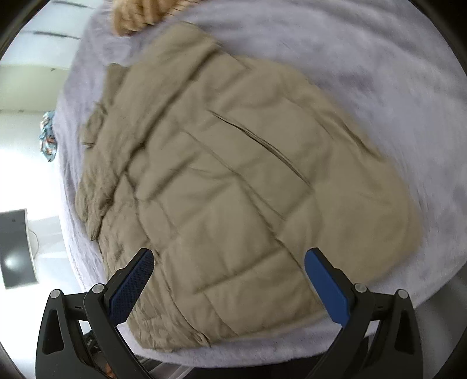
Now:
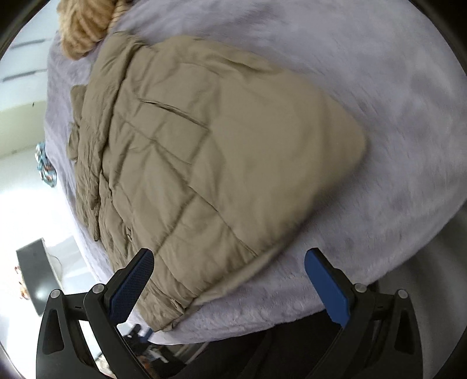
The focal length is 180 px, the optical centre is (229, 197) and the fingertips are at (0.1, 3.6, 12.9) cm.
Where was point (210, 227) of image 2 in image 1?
[288, 281]
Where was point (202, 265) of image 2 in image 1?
[268, 313]
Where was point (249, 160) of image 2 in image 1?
[348, 232]
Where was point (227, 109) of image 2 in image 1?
[335, 176]
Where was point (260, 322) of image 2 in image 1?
[287, 357]
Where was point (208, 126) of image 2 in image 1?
[312, 185]
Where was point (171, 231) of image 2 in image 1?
[235, 275]
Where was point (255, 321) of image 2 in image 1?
[284, 357]
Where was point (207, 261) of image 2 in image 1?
[275, 310]
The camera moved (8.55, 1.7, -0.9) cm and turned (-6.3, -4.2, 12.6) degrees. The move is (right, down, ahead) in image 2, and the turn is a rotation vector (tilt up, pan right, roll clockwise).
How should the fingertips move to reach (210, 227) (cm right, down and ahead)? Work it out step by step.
Same point in image 1: (288, 281)
Lens distortion: too large to triangulate
Depth ≈ 14.1 cm
Right of the camera = (x - centre x) · depth / focal length = (210 - 229) · 14.1 / 180 = -1.5 cm
Down from the camera = (y - centre y) · depth / focal length = (227 - 197) · 14.1 / 180 = 2.4 cm
From the fingertips = (right, down, depth) - fingertips = (-1.5, 2.4, 14.1) - (0.1, 3.6, 12.9) = (-1.6, -1.2, 1.2) cm
Between the fingers? maybe
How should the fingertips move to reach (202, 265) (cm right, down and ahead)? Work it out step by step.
Same point in image 1: (268, 313)
Lens distortion: too large to triangulate
Depth ≈ 15.2 cm
Right of the camera ≈ -2.4 cm
Down from the camera ≈ 6.1 cm
From the fingertips = (right, down, depth) - fingertips = (-2.4, 6.1, 15.2) - (0.1, 3.6, 12.9) = (-2.5, 2.5, 2.3) cm
Between the fingers? no
